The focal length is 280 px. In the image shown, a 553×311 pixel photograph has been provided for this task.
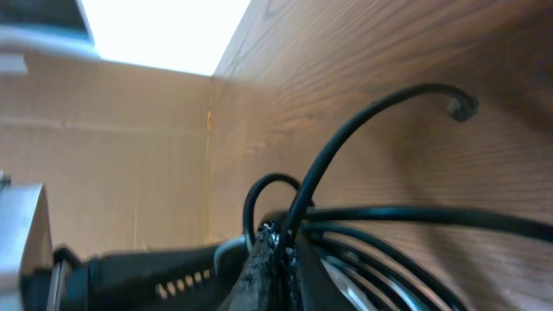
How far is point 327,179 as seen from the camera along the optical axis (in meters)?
0.321

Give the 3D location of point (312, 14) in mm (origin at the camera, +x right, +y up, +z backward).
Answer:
(51, 186, -371)

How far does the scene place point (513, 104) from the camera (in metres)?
0.157

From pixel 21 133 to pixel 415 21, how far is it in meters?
0.965

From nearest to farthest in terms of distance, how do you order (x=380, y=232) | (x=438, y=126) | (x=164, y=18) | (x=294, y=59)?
(x=438, y=126) < (x=380, y=232) < (x=294, y=59) < (x=164, y=18)

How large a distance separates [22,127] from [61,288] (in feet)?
2.901

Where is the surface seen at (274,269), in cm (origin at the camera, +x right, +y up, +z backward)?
(0.0, -3.0, -7.3)

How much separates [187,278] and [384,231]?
6.66 inches

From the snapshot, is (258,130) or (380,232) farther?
(258,130)

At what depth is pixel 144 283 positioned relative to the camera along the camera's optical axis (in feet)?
0.424

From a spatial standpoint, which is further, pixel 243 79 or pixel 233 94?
pixel 233 94

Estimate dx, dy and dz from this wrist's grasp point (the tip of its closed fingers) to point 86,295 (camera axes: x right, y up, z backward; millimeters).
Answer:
(-77, -23, -19)

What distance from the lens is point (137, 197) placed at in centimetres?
85.2

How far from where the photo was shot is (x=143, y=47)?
829mm

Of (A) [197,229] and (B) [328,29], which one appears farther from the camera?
(A) [197,229]

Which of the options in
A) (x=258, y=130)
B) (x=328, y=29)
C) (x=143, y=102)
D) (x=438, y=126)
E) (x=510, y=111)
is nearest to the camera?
(x=510, y=111)

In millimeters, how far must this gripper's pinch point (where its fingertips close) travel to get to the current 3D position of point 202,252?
62

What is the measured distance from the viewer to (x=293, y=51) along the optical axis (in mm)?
416

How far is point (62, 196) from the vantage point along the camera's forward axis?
2.546 ft

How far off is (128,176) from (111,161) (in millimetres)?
67

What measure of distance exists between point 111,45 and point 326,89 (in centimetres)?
75.9

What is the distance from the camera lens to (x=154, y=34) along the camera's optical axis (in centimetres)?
76.4

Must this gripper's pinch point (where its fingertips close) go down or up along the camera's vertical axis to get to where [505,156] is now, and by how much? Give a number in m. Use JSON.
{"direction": "up", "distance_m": 0.033}

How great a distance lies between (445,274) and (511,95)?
12.0 cm

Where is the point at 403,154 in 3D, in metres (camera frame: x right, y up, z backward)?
(0.104, 0.000, -0.225)

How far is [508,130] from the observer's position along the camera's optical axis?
0.159m

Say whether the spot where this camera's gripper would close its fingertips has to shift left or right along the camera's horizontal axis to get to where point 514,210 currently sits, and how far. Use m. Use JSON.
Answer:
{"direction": "right", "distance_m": 0.134}
